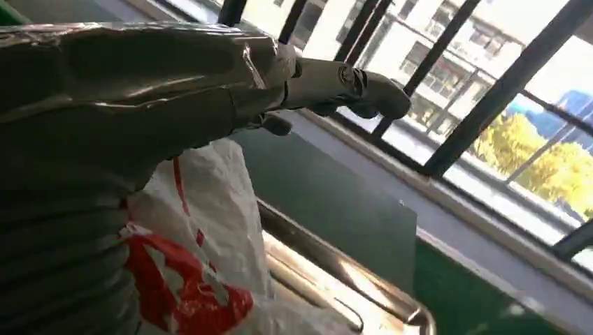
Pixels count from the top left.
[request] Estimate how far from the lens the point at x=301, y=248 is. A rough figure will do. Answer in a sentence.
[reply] It's about 339 mm away.
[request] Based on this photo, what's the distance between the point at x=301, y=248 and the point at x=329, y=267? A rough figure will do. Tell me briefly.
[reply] Roughly 38 mm.
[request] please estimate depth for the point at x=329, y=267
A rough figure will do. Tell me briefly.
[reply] 339 mm from the camera.
